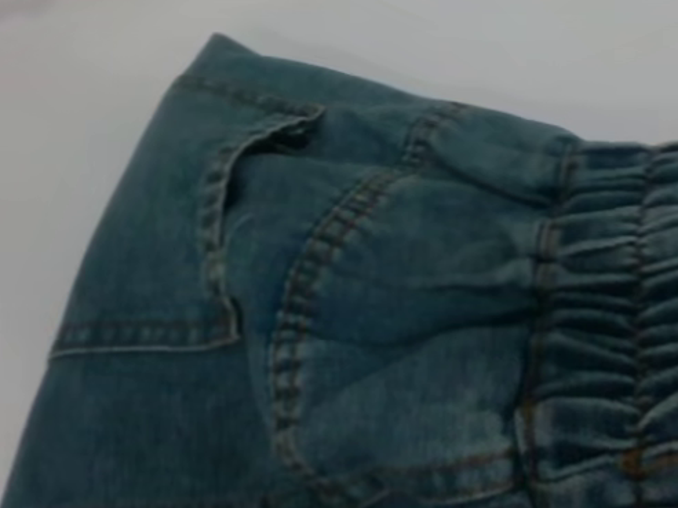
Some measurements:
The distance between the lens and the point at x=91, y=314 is 28.0 centimetres.
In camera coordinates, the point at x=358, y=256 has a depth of 24.8 centimetres.
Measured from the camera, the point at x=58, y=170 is 37.1 centimetres away.
